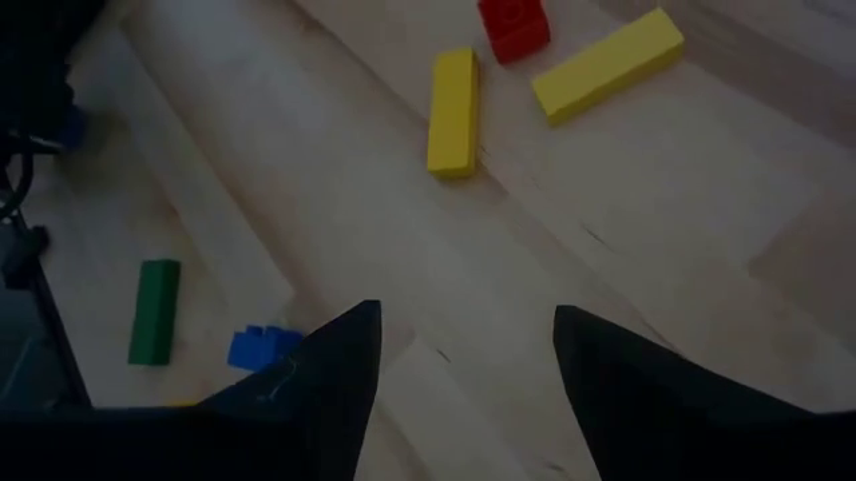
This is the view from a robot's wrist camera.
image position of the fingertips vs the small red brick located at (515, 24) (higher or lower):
lower
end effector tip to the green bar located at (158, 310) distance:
29 cm
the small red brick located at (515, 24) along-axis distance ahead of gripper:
17 cm
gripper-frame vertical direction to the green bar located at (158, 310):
down
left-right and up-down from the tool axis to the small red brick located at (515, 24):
3 cm right, 8 cm up
